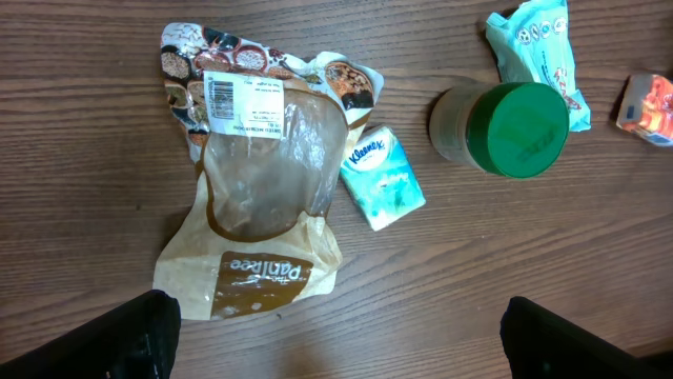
> Find the depth of the spot at pixel [54, 16]. (in inches) Digits only.
8.9
> Estimate the distance from the camera to the spot at pixel [243, 259]. (in inches) Digits only.
9.8
> At what distance from the camera does the spot at pixel [134, 333] appear (inches)? Digits only.
3.1
> The spot at pixel [192, 132] or the spot at pixel [575, 145], which one's closer?
spot at pixel [192, 132]
